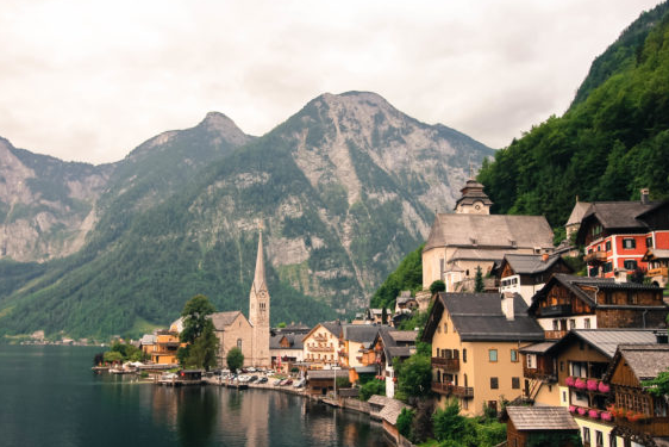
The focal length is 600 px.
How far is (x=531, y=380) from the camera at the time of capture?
55.6 meters

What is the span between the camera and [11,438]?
69.5 m

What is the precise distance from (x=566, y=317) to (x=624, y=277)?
15038mm

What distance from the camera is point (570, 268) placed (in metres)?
77.9

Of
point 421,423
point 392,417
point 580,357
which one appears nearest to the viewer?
point 580,357

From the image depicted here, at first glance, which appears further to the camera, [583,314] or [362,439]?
[362,439]

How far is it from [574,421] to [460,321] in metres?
16.0

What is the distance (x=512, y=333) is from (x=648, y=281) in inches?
706

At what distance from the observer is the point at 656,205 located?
72233mm

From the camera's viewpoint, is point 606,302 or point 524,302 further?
point 524,302

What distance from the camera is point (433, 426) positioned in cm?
5911

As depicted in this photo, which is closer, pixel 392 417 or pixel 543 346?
pixel 543 346

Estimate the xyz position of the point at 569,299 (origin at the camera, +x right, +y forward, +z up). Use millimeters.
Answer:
(21425, 55597, -7113)

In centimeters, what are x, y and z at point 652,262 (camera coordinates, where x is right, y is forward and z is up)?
(3636, 7048, -471)

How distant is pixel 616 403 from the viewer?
40.1m

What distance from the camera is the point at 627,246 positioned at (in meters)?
73.1

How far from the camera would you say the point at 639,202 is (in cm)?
7850

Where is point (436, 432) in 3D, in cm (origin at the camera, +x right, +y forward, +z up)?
(986, 5750, -2040)

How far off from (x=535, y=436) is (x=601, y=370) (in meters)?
7.36

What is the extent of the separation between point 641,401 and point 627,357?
2.76 metres

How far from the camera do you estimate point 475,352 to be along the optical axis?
190ft

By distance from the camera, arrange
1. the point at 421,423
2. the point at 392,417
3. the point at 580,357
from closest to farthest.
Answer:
1. the point at 580,357
2. the point at 421,423
3. the point at 392,417

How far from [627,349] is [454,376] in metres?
24.6
